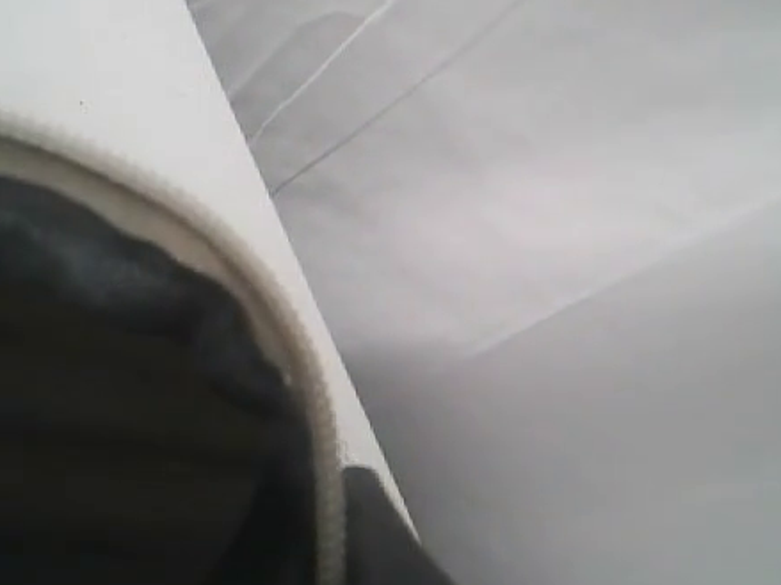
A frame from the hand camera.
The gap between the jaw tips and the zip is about 2 cm.
